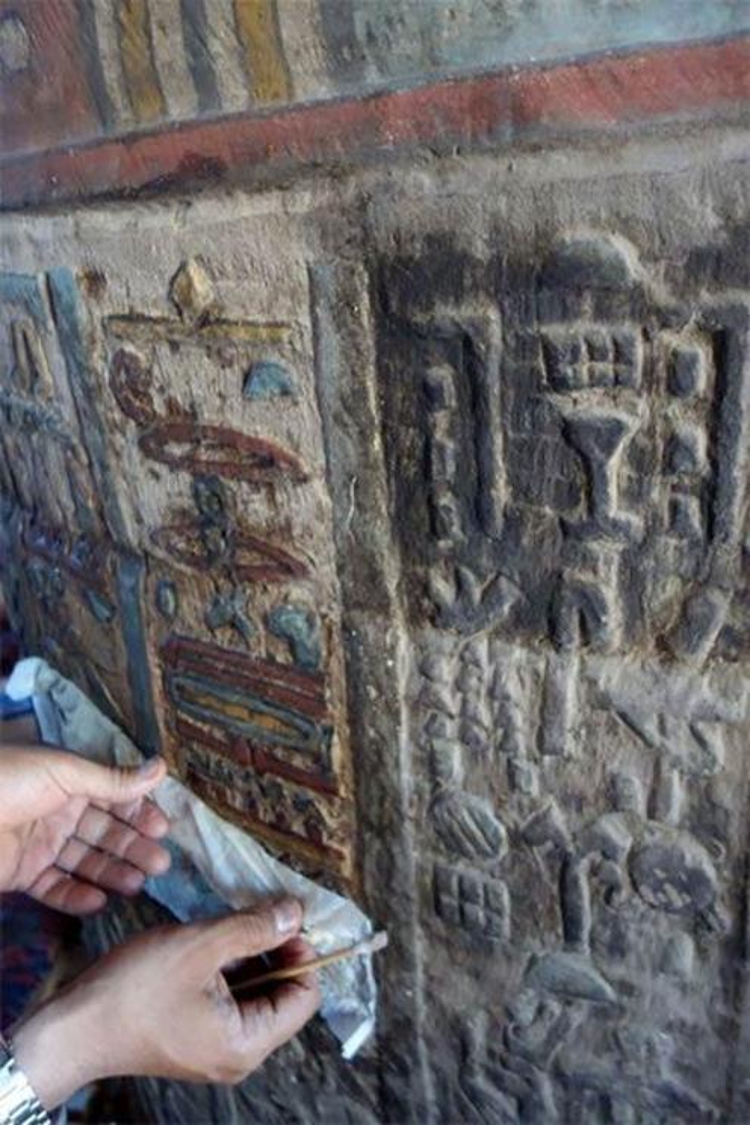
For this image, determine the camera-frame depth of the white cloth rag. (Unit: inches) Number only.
41.5

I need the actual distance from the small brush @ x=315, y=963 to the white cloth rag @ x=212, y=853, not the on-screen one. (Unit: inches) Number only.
4.1

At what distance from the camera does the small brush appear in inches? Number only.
39.3

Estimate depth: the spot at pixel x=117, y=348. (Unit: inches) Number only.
37.4

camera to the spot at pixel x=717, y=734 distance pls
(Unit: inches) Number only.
33.3

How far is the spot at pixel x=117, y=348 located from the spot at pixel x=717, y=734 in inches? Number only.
15.8

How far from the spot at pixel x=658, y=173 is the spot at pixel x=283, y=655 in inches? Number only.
14.1

